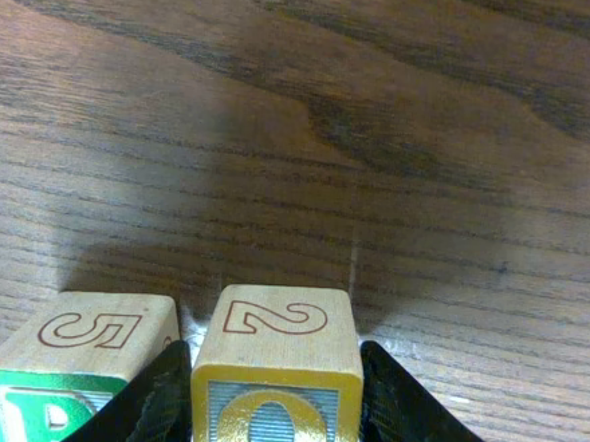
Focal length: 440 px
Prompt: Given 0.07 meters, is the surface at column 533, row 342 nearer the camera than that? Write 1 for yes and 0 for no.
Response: 0

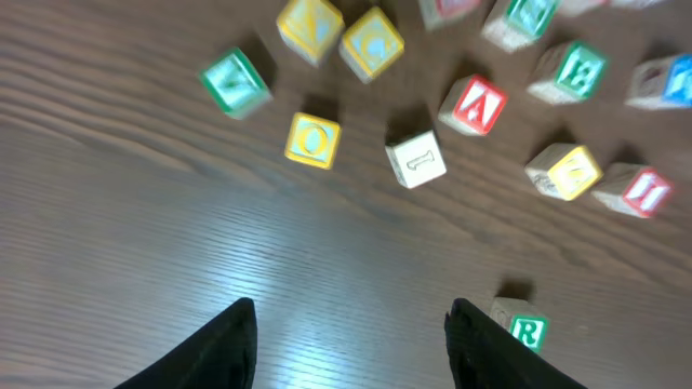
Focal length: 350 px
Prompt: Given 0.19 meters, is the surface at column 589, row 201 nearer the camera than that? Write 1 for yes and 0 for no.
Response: 0

